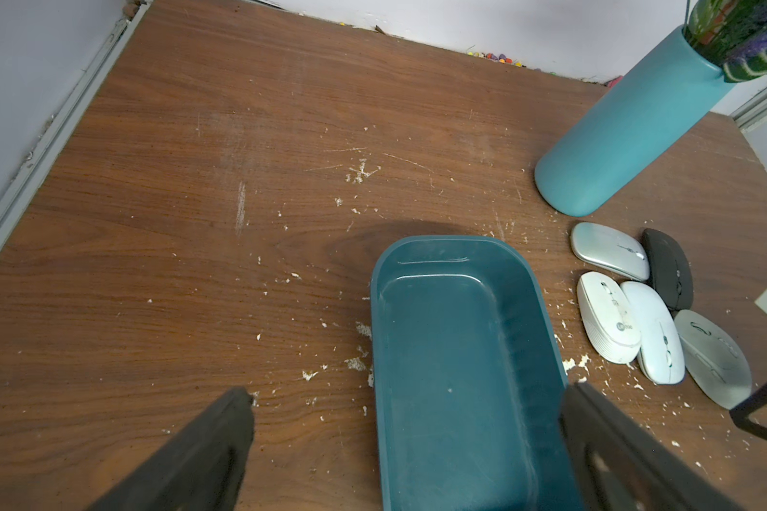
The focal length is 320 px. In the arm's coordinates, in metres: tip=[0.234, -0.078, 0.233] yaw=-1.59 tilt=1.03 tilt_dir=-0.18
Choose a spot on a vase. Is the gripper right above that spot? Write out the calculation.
Vase: at (672, 88)
Where the gripper would land: (334, 417)
Error right in the image: about 0.263 m
Error up in the image: about 0.242 m
Image right, in the arm's axes = (cos(yaw), sin(yaw)) = (cos(-1.59), sin(-1.59)) = (-0.019, -1.000)
Image up, in the arm's axes = (-sin(yaw), cos(yaw)) = (1.000, -0.019)
Move = error right * image right + error up * image up = 0.263 * (-0.019, -1.000) + 0.242 * (1.000, -0.019) = (0.237, -0.268) m
New position = tip + move = (0.234, -0.078) + (0.237, -0.268) = (0.471, -0.346) m
Distance to move = sqrt(0.237^2 + (-0.268)^2) = 0.358 m
Lined up (within 0.02 m)? 0.358 >= 0.02, so no
